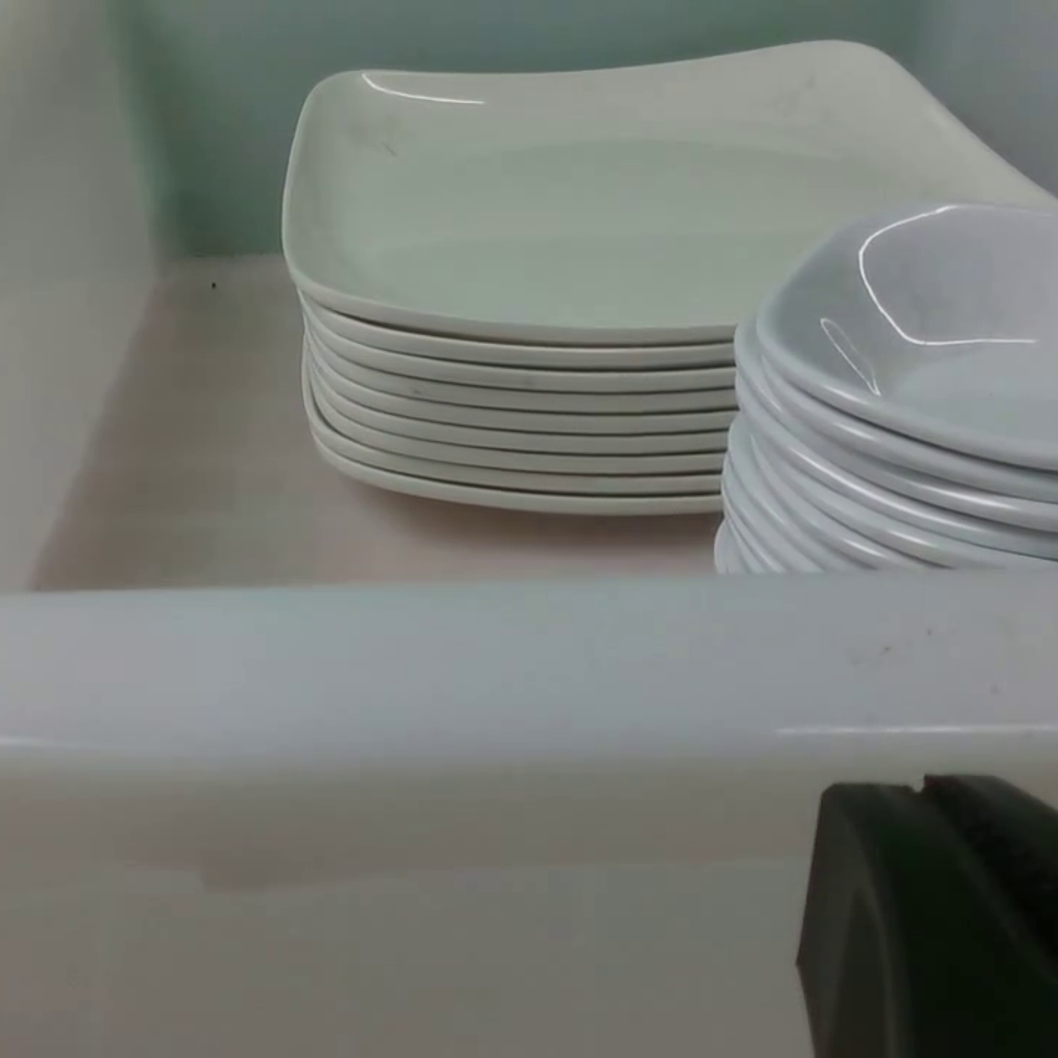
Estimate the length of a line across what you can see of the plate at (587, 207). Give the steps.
Physical size ≈ 25.1 cm
Opposite edges: (283, 223), (1022, 175)
Size in pixels = sqrt((1022 - 283)^2 + (223 - 175)^2) = 741 px
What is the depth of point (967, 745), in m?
0.114
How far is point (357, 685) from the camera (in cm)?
12.6
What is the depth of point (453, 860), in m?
0.130
